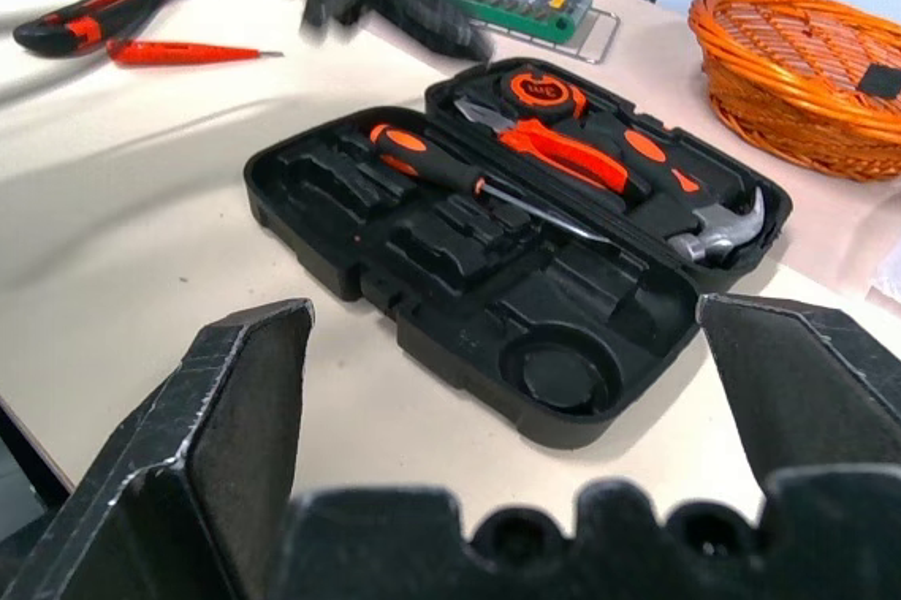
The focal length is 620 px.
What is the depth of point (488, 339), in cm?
29.3
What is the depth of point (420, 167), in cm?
37.3
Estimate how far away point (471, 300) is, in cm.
31.2
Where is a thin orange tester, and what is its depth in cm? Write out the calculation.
Location: (187, 53)
Opposite edges: (108, 53), (281, 53)
Size in pixels = 281 − 108 = 173 px
Actual size ≈ 12.3 cm
Distance from the camera = focal length × actual size ÷ size in pixels = 620 × 12.3 ÷ 173 = 44.1 cm
